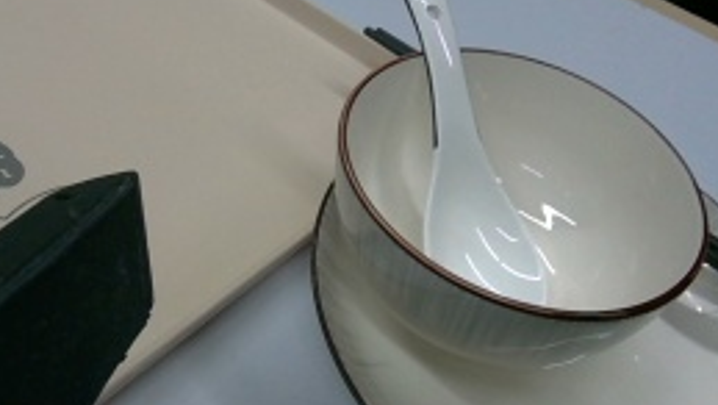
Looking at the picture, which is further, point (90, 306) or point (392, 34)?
point (392, 34)

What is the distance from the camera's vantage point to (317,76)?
12.13 inches

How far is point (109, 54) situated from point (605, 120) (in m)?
0.230

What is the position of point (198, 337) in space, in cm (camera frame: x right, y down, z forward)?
(-5.3, 4.4, 20.8)

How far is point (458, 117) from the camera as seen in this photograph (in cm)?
21.2

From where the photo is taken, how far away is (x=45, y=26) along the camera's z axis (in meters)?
0.300

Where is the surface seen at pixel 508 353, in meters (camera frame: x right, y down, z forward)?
(0.041, 0.041, 0.165)

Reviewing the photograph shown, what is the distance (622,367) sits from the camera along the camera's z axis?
0.716 ft

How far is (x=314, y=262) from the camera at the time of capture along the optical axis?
19.7 centimetres

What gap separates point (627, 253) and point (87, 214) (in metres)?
0.184

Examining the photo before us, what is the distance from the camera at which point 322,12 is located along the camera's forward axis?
33.1 cm

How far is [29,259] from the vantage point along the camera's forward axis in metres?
0.068

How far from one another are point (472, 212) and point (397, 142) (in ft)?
0.120

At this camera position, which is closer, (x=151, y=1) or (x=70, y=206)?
(x=70, y=206)

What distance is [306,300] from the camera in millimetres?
223

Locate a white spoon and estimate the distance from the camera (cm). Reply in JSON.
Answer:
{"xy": [464, 167], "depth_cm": 21.3}

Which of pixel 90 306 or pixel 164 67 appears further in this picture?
pixel 164 67

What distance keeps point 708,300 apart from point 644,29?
253 mm

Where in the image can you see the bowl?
(522, 198)
